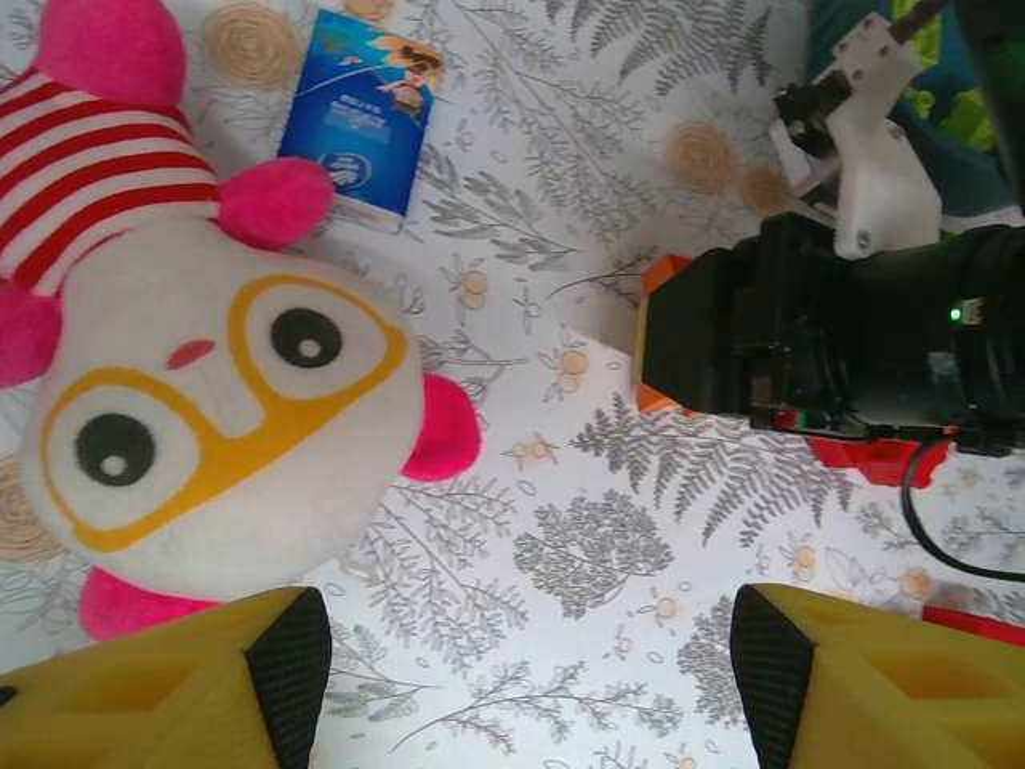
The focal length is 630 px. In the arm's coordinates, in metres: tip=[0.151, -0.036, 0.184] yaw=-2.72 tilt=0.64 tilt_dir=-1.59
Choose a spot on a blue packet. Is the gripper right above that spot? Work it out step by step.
Blue packet: at (369, 80)
Going straight down, the gripper lands at: (399, 518)
Gap right in the image ≈ -0.017 m
Gap up in the image ≈ 0.173 m
Image right, in the arm's axes = (cos(yaw), sin(yaw)) = (cos(-2.72), sin(-2.72)) = (-0.912, -0.409)
Image up, in the arm's axes = (-sin(yaw), cos(yaw)) = (0.409, -0.912)
Move = gap right × image right + gap up × image up = -0.017 × (-0.912, -0.409) + 0.173 × (0.409, -0.912) = (0.086, -0.151) m
New position = tip + move = (0.151, -0.036) + (0.086, -0.151) = (0.237, -0.187) m
Distance to move = √(0.086² + (-0.151)²) = 0.174 m
Lined up (within 0.02 m)? 0.174 ≥ 0.02, so no
